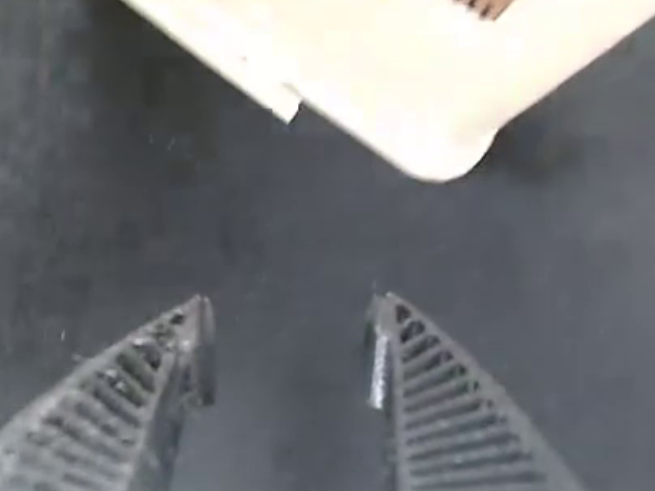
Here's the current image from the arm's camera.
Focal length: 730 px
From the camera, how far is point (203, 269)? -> 18.7 cm
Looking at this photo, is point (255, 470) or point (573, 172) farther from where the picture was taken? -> Point (573, 172)
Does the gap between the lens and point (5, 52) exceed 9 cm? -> Yes
